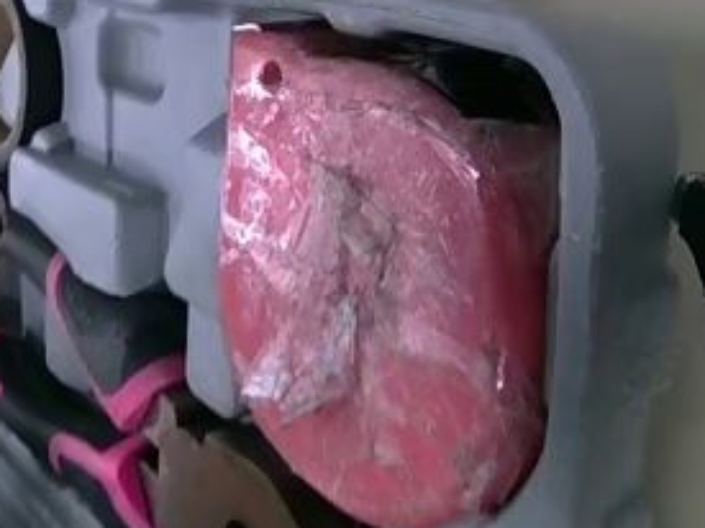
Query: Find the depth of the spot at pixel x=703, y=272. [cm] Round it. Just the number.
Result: 10
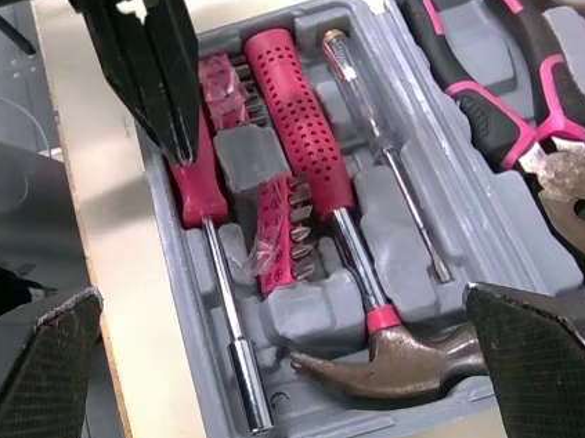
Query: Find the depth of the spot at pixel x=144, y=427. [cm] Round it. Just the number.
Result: 20
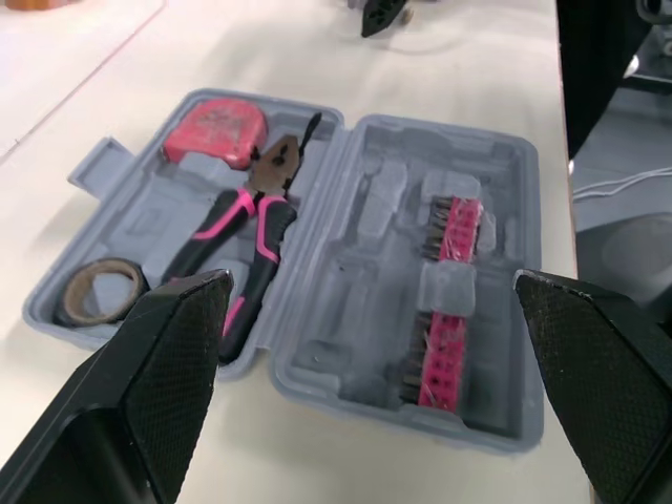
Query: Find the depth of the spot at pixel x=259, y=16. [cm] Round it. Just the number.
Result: 41
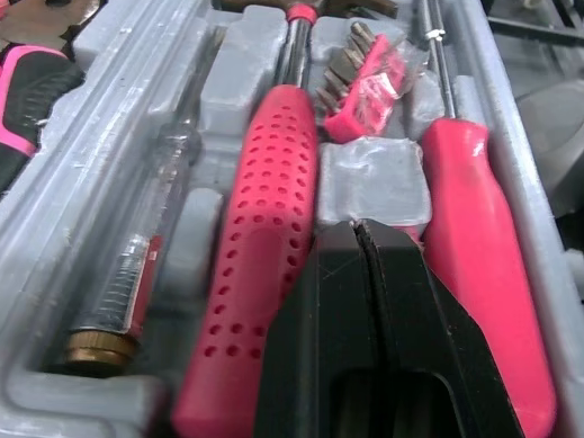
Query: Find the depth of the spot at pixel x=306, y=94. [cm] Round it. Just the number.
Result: 14
